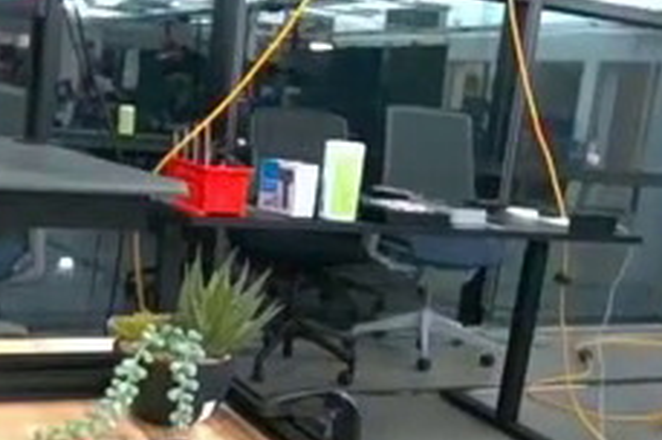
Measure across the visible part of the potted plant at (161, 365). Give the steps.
Physical span ≈ 9.4 cm
Opposite edges: (116, 335), (215, 401)
Span in the image = sqrt((215 - 116)^2 + (401 - 335)^2) = 119 px
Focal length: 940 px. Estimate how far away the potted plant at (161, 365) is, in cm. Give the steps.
Distance from the camera = focal length * physical span / span in the image = 940 * 9.4 / 119 = 74.3 cm
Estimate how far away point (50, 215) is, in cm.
111.7
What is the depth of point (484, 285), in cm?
435.5
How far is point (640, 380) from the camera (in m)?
3.998
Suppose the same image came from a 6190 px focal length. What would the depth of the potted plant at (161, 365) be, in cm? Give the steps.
Distance from the camera = focal length * physical span / span in the image = 6190 * 9.4 / 119 = 489.0 cm
